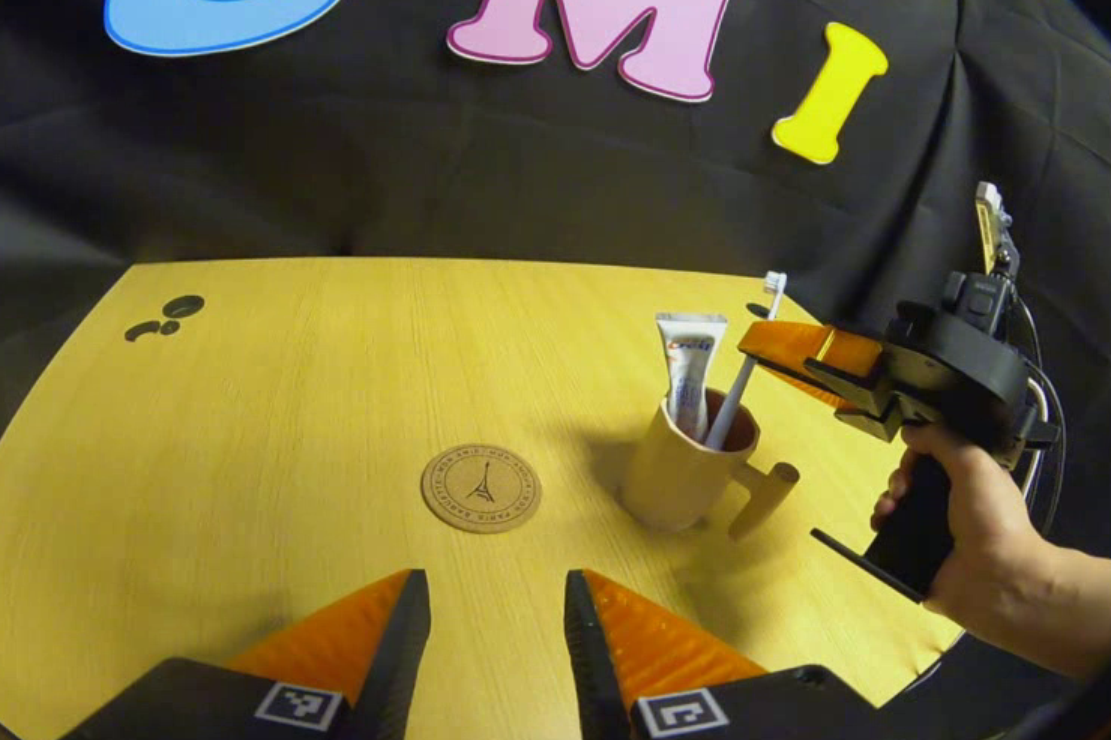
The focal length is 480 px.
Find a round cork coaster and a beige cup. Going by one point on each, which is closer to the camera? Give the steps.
Round cork coaster: at (479, 479), depth ≈ 36.8 cm
Beige cup: at (679, 472), depth ≈ 32.1 cm
Depths: 32.1 < 36.8
Closer: beige cup
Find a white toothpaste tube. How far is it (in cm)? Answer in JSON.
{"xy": [692, 329], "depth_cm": 30.8}
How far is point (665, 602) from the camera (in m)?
0.298
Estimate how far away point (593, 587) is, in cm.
13.0
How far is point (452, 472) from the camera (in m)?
0.372
